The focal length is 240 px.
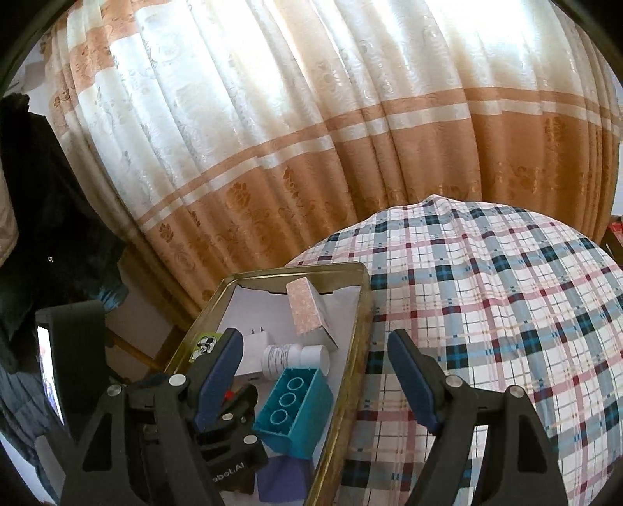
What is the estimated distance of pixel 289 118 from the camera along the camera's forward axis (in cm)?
50.6

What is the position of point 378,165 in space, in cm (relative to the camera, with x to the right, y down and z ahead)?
(14.6, -23.3, 49.5)

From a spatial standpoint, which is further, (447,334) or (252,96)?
(252,96)

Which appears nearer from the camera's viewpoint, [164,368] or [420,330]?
[420,330]

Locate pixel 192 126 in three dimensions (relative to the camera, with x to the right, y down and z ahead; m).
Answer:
(-0.327, -0.381, 0.500)

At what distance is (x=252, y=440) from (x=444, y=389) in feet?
0.29

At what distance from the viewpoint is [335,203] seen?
0.60 metres

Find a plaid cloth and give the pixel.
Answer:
[487, 311]

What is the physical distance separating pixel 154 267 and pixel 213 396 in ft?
3.61

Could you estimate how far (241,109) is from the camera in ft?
1.44

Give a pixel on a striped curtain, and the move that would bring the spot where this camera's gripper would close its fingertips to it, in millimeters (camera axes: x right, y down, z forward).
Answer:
[312, 136], offset (-5, -338, 360)

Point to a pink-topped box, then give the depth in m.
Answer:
(306, 311), 0.219 m

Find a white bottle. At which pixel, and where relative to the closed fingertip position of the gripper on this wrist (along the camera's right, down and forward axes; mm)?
(288,358), offset (-22, 40, 63)

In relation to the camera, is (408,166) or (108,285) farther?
(108,285)

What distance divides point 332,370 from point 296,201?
1.517 ft

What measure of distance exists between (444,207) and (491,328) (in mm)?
219

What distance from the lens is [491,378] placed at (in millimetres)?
145

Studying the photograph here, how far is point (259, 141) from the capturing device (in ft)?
1.60

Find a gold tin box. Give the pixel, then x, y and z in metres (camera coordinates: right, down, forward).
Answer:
(360, 339), at (0.038, 0.057, 0.184)

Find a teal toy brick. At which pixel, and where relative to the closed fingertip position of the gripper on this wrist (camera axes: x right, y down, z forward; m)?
(292, 409), offset (-0.015, 0.058, 0.012)

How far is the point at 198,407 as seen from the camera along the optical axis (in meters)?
0.06

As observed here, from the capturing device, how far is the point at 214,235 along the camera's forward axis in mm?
749

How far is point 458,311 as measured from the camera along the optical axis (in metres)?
0.21
